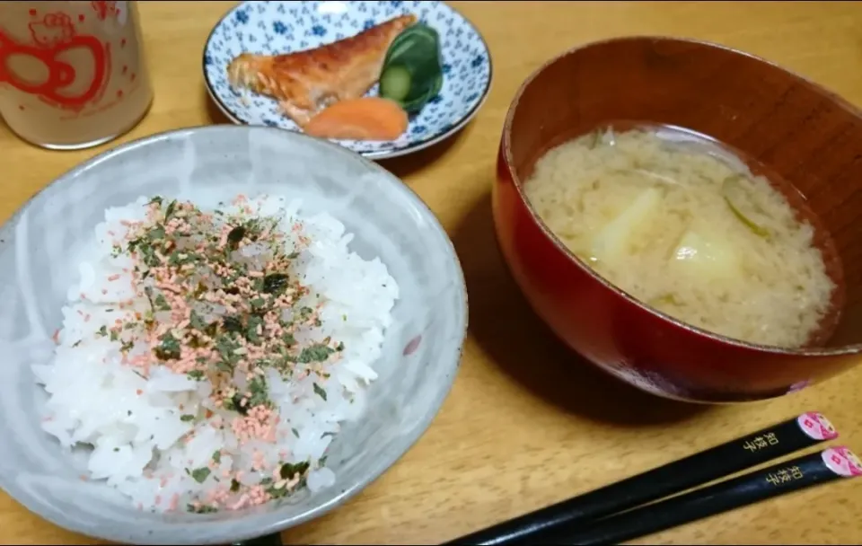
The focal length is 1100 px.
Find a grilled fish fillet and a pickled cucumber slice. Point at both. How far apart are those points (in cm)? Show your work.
Grilled fish fillet: pixel (319, 70), depth ≈ 41.1 cm
Pickled cucumber slice: pixel (412, 68), depth ≈ 41.0 cm
Difference across the image ≈ 3.5 cm
Depth difference = 41.1 - 41.0 = 0.1 cm
Straight-line distance = √(difference across the image² + depth difference²) = √(3.5² + 0.1²) = 3.5 cm
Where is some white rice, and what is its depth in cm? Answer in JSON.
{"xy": [157, 400], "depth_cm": 30.0}
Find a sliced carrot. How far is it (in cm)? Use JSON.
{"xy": [359, 120], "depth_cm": 39.2}
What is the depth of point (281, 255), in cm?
32.8
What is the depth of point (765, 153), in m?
0.36
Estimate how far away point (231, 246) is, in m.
0.33
